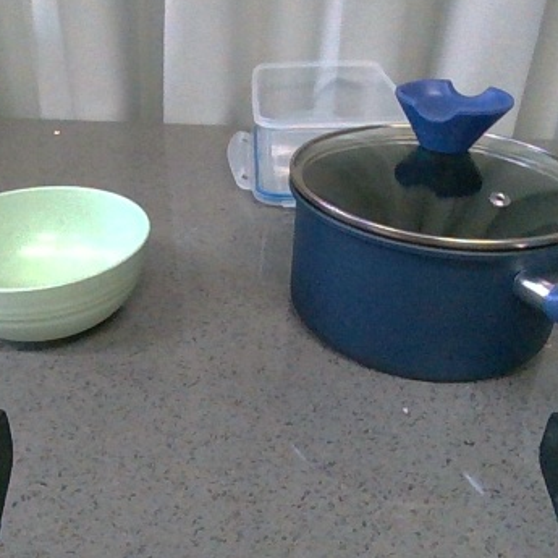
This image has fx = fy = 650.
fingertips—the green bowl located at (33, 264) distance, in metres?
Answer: 0.367 metres
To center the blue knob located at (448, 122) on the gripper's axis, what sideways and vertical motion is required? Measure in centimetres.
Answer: Right by 11.5 centimetres; down by 2.5 centimetres
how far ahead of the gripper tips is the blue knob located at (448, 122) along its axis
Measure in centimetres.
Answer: 25.7 centimetres
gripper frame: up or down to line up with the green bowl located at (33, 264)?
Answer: Down
